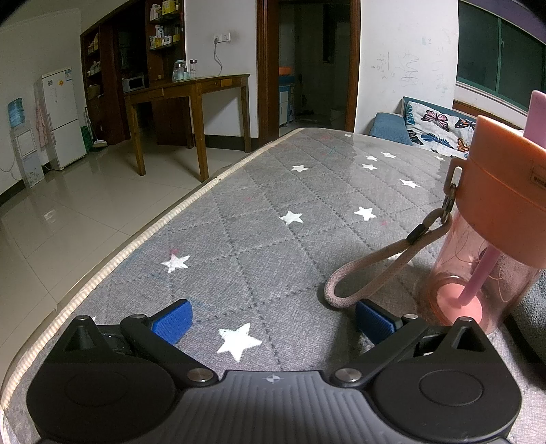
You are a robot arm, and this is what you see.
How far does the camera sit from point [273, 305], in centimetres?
15.4 cm
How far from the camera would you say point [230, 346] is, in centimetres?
13.1 cm
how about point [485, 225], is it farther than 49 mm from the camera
yep
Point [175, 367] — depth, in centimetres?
6.3 cm
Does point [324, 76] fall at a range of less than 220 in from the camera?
yep
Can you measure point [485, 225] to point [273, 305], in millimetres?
128 mm
